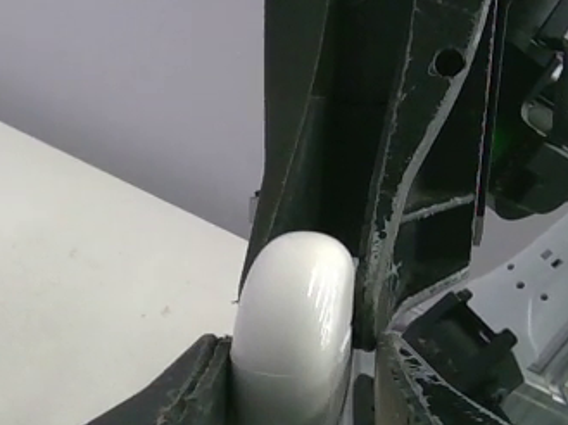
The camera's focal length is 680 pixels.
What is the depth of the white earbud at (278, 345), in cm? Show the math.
True size: about 2.3 cm
Opposite edges: (232, 344), (351, 349)
Size in pixels = sqrt((351 - 232)^2 + (349 - 344)^2) = 119 px
Depth = focal length * true size / size in pixels = 680 * 2.3 / 119 = 13.1 cm
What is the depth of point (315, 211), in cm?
19.8
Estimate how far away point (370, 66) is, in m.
0.206
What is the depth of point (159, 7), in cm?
70.4
